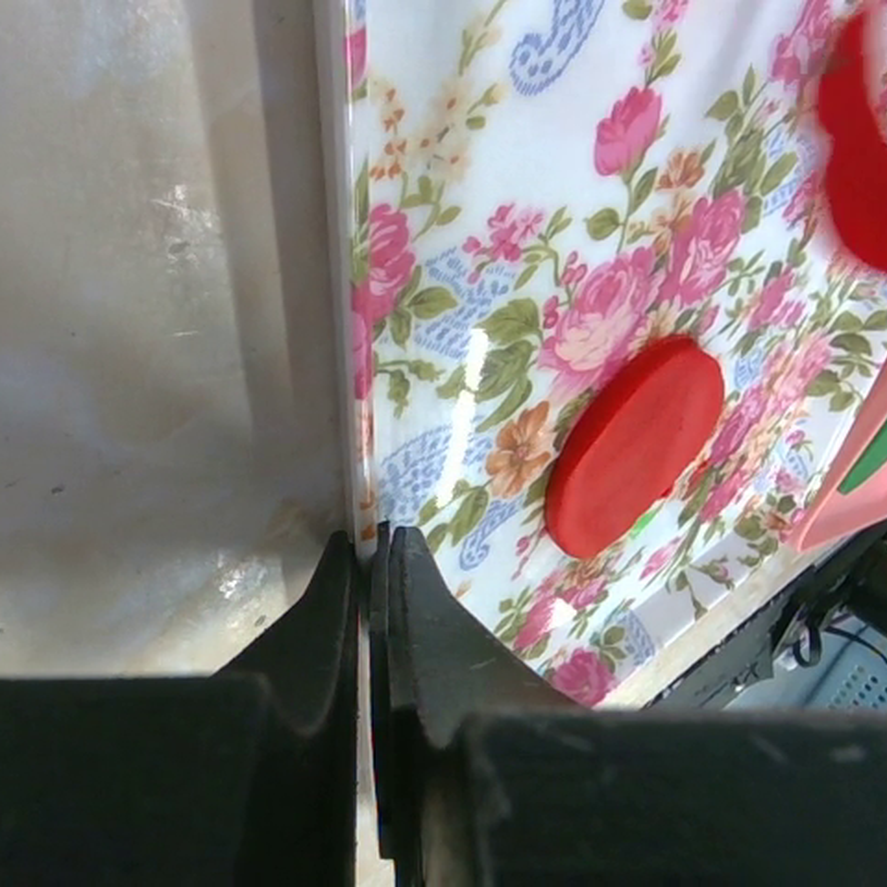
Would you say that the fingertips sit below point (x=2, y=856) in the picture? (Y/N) N
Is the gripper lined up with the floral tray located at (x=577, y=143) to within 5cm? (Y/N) N
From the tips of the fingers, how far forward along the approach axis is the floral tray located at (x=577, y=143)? About 3.5cm
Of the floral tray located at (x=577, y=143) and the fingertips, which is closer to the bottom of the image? The fingertips
